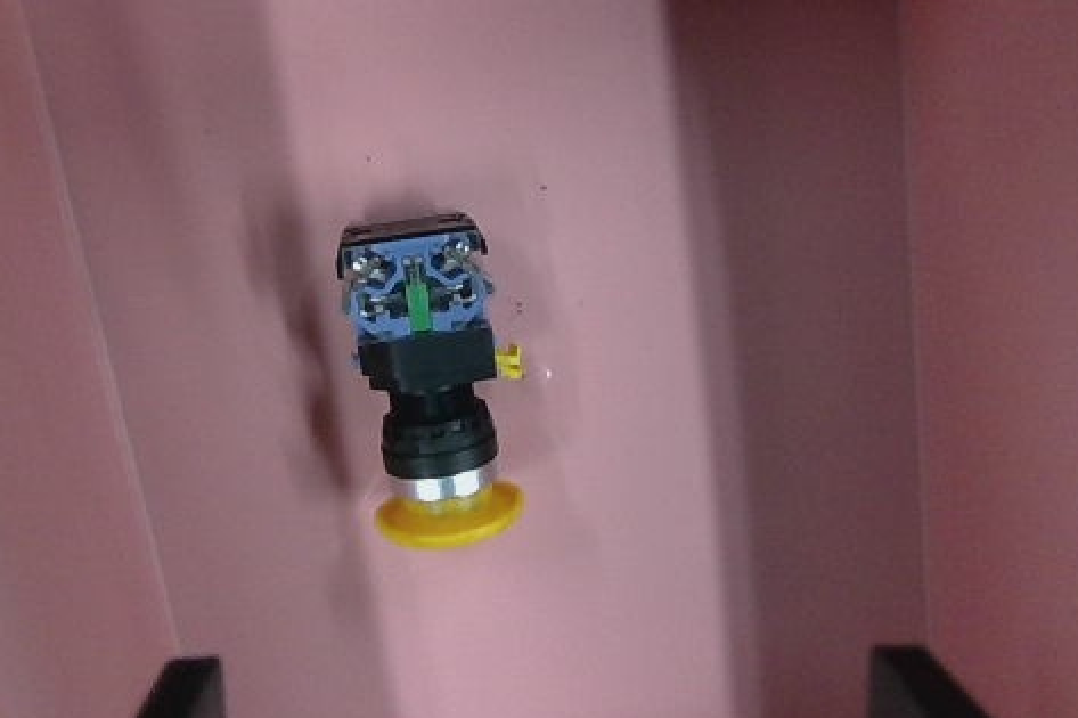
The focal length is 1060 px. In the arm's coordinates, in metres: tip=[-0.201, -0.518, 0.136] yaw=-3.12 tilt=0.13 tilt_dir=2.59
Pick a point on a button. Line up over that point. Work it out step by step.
Button: pixel (427, 386)
Spot straight below the gripper: (468, 465)
Gap right in the image: about -0.010 m
Gap up in the image: about 0.020 m
Image right, in the arm's axes = (cos(yaw), sin(yaw)) = (cos(-3.12), sin(-3.12)) = (-1.000, -0.022)
Image up, in the arm's axes = (-sin(yaw), cos(yaw)) = (0.022, -1.000)
Move = gap right * image right + gap up * image up = -0.010 * (-1.000, -0.022) + 0.020 * (0.022, -1.000) = (0.010, -0.020) m
New position = tip + move = (-0.201, -0.518) + (0.010, -0.020) = (-0.191, -0.538) m
Distance to move = sqrt(0.010^2 + (-0.020)^2) = 0.022 m
Already lined up (within 0.02 m)? 0.022 >= 0.02, so no
